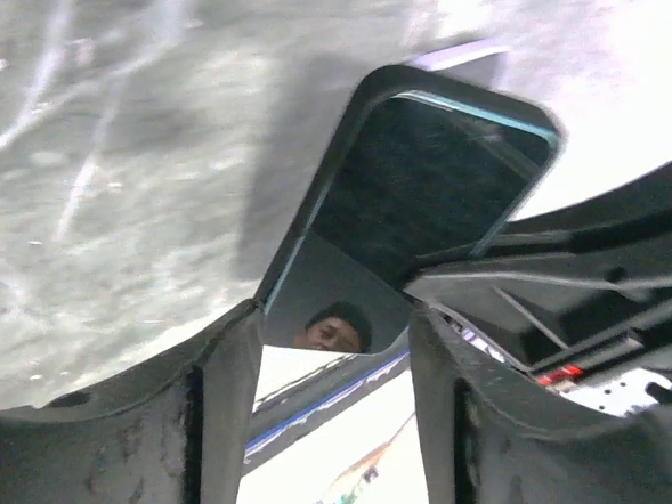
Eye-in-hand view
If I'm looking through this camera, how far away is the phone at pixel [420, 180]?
Approximately 162 mm

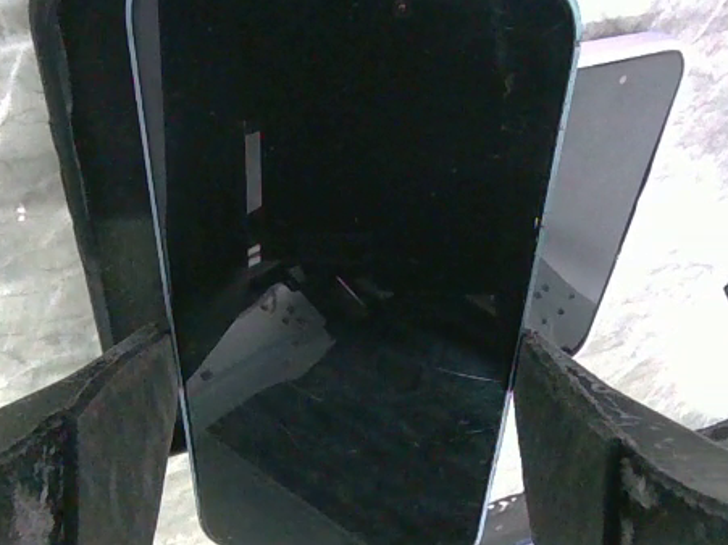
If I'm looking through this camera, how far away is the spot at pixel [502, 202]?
Approximately 127 mm

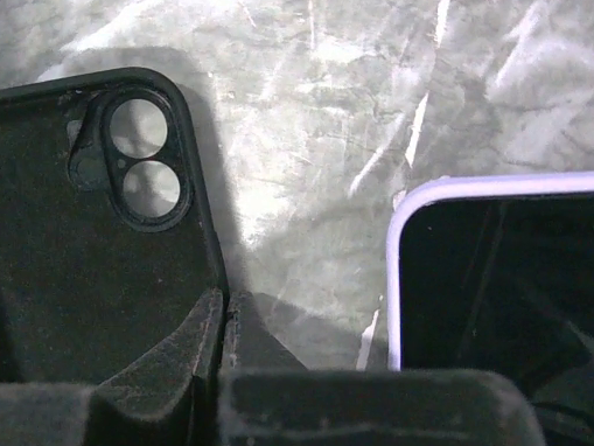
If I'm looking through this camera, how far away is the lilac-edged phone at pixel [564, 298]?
Approximately 118 mm

